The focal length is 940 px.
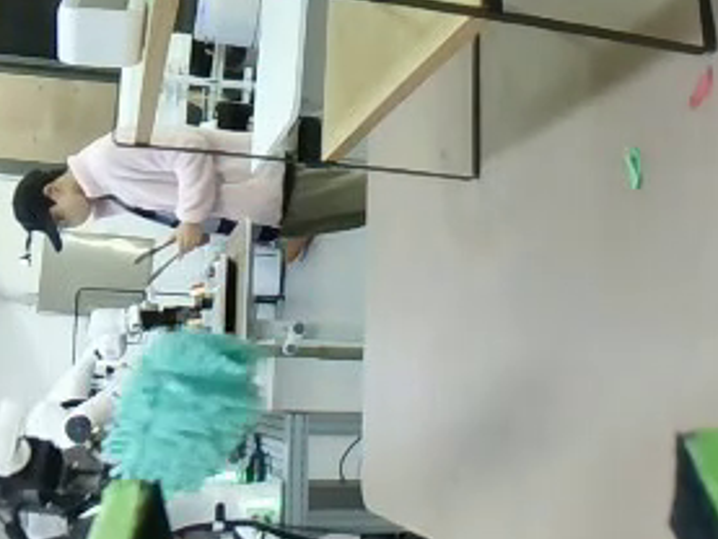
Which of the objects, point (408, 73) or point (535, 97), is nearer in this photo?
point (408, 73)

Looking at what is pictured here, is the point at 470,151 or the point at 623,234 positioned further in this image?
the point at 470,151

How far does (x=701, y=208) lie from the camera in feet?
1.84

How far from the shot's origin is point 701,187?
0.56 m

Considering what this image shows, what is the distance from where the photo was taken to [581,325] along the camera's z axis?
0.71m

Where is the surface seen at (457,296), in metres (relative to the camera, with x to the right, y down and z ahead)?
(0.102, 0.029, 0.969)

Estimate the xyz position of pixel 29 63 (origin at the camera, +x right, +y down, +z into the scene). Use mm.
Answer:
(-2237, -1359, 5947)

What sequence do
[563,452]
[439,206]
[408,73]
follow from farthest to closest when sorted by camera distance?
1. [439,206]
2. [563,452]
3. [408,73]

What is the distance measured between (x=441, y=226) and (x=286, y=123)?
3.971 feet

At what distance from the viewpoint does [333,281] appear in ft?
14.59

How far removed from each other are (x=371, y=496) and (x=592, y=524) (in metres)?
0.59

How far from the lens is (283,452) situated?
2.52m

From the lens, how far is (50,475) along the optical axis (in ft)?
3.02

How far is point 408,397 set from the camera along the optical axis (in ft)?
3.62

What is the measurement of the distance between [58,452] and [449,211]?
1.602 ft

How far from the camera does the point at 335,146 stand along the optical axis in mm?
834

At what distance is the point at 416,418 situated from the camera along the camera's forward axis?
3.518 ft

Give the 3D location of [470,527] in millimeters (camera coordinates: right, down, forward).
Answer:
(109, 257, 902)

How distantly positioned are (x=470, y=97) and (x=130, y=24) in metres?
0.37

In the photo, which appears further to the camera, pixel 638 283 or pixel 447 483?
pixel 447 483

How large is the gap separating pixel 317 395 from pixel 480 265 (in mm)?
2016

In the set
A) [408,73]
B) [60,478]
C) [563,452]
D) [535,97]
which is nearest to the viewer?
[408,73]

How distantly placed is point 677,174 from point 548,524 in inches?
12.52
